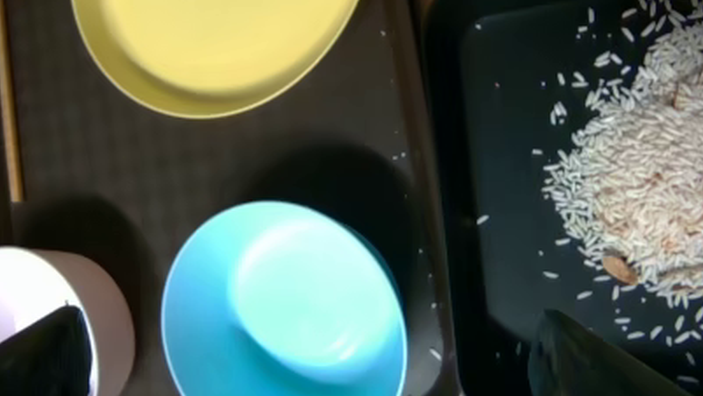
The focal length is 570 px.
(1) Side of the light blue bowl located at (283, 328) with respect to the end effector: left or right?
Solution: Left
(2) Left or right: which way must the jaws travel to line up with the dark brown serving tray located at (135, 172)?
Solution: Left
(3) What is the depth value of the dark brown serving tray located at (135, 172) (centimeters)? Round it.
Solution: 34 cm
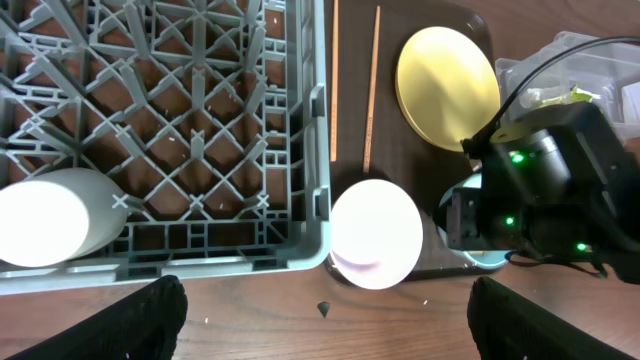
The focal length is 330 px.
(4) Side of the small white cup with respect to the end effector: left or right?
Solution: Left
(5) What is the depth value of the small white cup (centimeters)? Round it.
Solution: 21 cm
